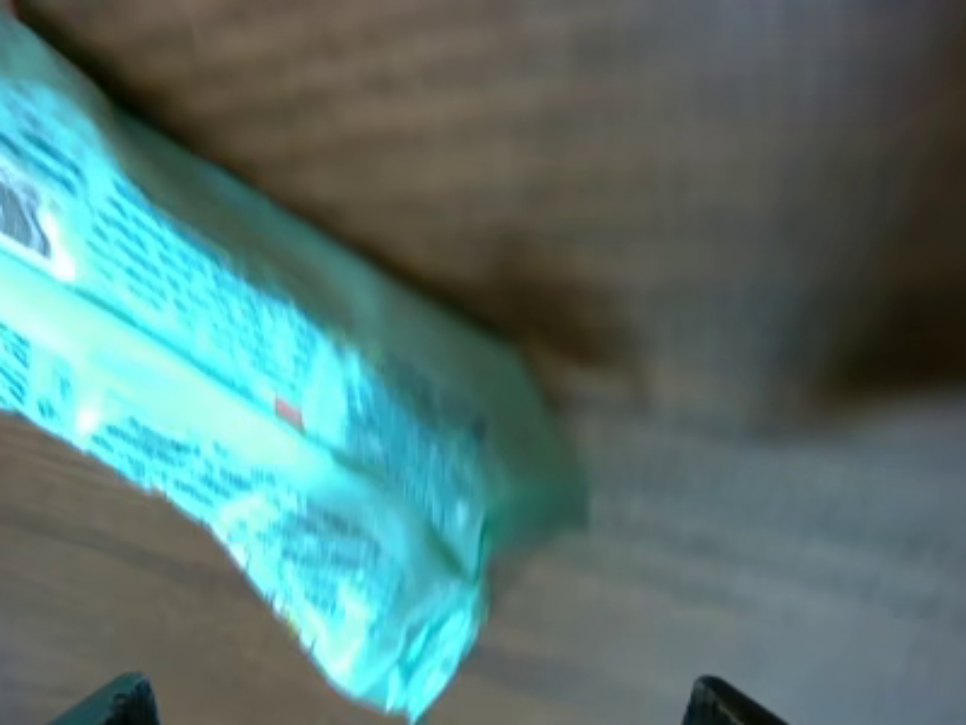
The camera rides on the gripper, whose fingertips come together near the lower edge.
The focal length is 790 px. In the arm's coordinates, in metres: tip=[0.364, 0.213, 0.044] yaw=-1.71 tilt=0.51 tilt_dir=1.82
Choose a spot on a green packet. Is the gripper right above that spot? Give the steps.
Green packet: pixel (172, 325)
Going straight down, the gripper lands at: (544, 503)
Gap right in the image ≈ -0.055 m
Gap up in the image ≈ 0.029 m
Image right, in the arm's axes = (cos(yaw), sin(yaw)) = (cos(-1.71), sin(-1.71)) = (-0.139, -0.990)
Image up, in the arm's axes = (-sin(yaw), cos(yaw)) = (0.990, -0.139)
Move = gap right * image right + gap up * image up = -0.055 * (-0.139, -0.990) + 0.029 * (0.990, -0.139) = (0.036, 0.050) m
New position = tip + move = (0.364, 0.213) + (0.036, 0.050) = (0.400, 0.263) m
Length of the move = sqrt(0.036^2 + 0.050^2) = 0.062 m
Lined up (within 0.02 m)? 0.062 >= 0.02, so no
